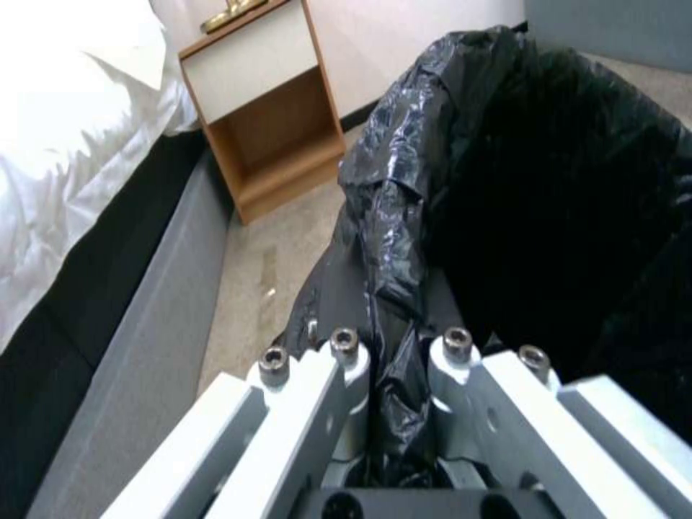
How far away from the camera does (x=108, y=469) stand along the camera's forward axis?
0.462 meters

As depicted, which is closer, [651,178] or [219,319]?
[651,178]

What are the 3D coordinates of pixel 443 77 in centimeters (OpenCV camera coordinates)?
(3.2, -4.3, 11.2)

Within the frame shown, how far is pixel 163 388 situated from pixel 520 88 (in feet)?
2.151

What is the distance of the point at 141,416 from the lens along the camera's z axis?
21.47 inches

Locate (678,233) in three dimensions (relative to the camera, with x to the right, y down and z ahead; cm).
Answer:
(16.5, -0.9, 17.1)

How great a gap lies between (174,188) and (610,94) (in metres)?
1.002

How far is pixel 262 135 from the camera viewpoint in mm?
1352

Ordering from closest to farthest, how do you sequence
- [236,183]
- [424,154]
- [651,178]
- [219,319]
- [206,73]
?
[424,154] < [651,178] < [219,319] < [206,73] < [236,183]

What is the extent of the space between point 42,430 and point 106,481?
88 mm

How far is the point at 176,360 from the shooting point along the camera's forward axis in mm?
680

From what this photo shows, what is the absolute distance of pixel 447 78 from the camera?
0.372 feet

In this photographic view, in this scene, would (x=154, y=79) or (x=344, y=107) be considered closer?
(x=154, y=79)

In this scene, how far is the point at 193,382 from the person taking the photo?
2.336ft

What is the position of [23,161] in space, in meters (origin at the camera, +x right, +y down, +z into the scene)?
(-0.396, -0.089, 0.430)

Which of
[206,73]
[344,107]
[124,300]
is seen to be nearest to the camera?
[124,300]

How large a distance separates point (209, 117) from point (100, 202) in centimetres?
54.3

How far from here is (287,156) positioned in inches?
50.51

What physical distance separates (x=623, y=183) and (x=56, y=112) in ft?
2.226

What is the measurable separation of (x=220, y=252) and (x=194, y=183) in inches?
6.76

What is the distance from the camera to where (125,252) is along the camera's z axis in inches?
26.37

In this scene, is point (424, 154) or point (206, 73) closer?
point (424, 154)

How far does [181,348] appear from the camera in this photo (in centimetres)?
70.3
